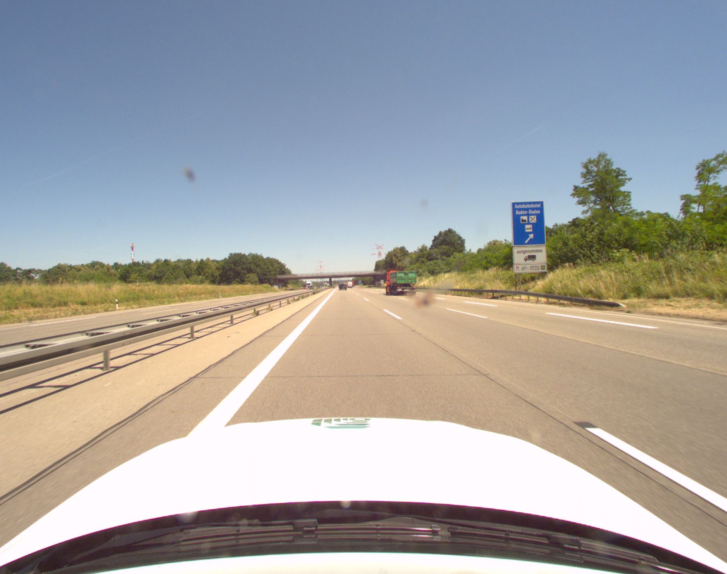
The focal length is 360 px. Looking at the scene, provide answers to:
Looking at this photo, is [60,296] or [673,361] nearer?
[673,361]

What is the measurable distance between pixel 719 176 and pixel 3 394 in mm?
60747

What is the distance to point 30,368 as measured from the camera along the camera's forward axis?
446 centimetres

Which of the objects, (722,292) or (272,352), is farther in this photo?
(722,292)

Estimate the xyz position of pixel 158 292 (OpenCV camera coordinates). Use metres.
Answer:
(-30.40, 0.78, 51.09)

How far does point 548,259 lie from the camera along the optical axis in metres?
33.9

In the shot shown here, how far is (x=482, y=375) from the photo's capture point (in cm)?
614

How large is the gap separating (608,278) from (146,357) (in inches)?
1049

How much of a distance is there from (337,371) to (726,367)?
6.63m

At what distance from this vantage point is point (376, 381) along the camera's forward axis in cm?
567

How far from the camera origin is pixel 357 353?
26.1 feet

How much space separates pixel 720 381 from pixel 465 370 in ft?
11.9

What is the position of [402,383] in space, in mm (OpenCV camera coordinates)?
(561, 1439, 5560)

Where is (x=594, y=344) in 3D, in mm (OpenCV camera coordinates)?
(5442, 1339, 9126)

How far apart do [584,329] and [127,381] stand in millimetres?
12450

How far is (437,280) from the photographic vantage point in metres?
66.7

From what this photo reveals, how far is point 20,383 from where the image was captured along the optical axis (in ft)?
18.4

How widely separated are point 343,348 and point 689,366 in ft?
20.9

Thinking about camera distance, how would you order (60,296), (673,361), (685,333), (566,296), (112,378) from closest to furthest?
(112,378) < (673,361) < (685,333) < (566,296) < (60,296)

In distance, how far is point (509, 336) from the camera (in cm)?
1043

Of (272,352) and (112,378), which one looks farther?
(272,352)

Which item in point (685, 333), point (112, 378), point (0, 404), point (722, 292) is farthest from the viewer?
point (722, 292)

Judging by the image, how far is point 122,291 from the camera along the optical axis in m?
42.1
